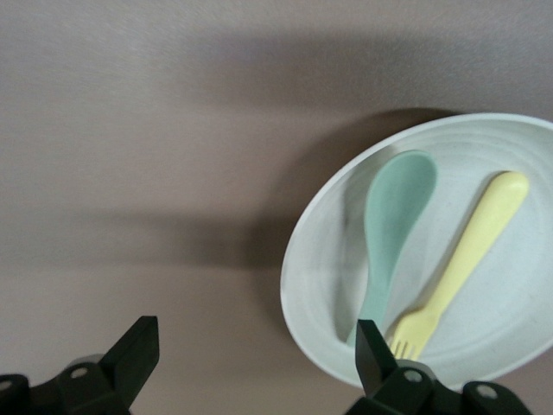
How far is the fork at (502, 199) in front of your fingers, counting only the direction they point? 4.2cm ahead.
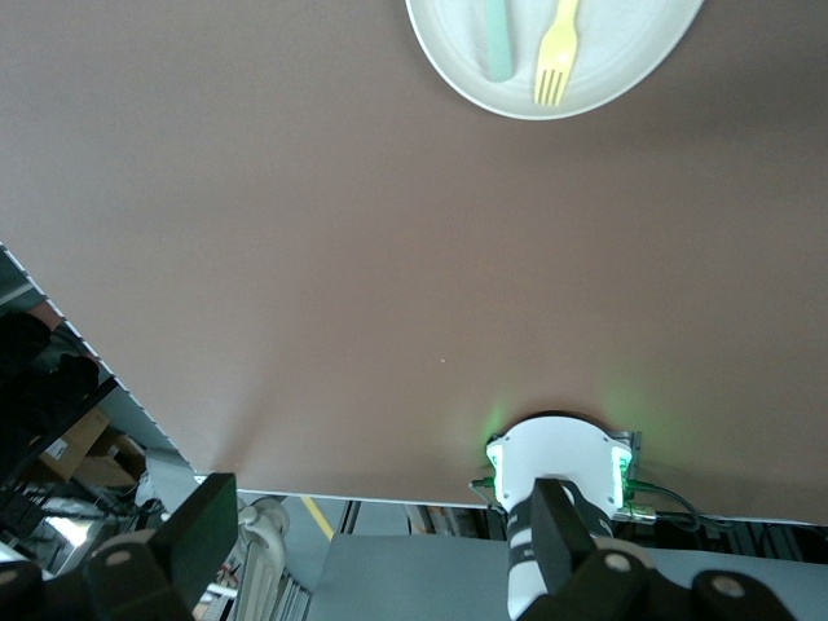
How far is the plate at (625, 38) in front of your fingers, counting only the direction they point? 21.5cm ahead.
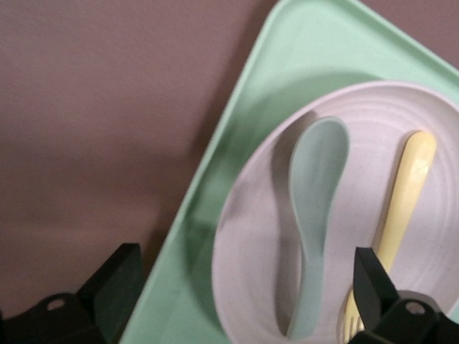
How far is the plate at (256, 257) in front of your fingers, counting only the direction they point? 5.0cm ahead.
